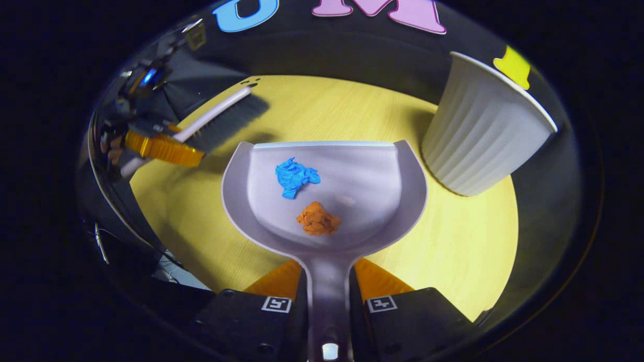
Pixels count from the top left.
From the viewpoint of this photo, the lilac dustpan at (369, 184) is 19 cm away.
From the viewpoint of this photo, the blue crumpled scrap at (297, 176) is 19 cm away.
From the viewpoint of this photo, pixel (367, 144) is 20 cm away.
